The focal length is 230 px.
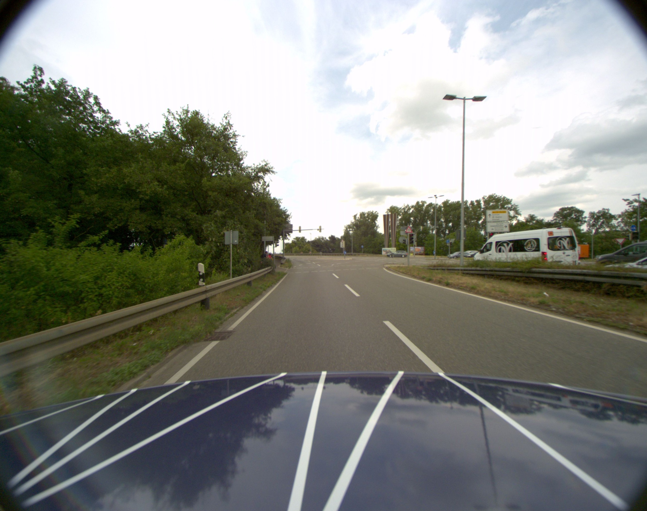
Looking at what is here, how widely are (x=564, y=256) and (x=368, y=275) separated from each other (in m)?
10.3

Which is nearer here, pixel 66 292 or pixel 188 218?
pixel 66 292

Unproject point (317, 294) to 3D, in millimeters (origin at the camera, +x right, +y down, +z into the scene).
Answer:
(-290, 1498, 9310)

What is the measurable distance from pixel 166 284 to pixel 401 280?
10645 mm

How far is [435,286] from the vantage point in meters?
9.90

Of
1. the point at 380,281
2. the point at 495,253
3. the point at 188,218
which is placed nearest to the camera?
the point at 380,281

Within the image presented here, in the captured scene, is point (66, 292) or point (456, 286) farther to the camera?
point (456, 286)

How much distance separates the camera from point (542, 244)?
12175 mm

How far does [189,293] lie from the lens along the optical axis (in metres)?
8.28

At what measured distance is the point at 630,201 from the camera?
3362 cm

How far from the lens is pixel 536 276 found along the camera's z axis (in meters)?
7.94

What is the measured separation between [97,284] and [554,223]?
361 feet

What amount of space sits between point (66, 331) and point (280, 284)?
8.97m

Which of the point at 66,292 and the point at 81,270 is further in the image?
the point at 81,270

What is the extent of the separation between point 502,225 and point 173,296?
3038 cm

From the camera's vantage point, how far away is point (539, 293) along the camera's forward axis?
7.65 meters

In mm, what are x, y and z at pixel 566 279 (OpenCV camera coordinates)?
(7427, 670, 6977)

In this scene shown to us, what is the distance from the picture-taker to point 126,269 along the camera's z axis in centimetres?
583

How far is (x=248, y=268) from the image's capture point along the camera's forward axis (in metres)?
12.6

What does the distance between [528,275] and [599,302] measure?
7.15 ft

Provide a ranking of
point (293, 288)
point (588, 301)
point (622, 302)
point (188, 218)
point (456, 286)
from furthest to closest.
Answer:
point (188, 218) > point (293, 288) > point (456, 286) > point (588, 301) > point (622, 302)

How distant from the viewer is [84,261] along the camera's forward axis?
5.51m

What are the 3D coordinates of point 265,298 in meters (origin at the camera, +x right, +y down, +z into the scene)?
(-2.39, 1.60, 9.11)
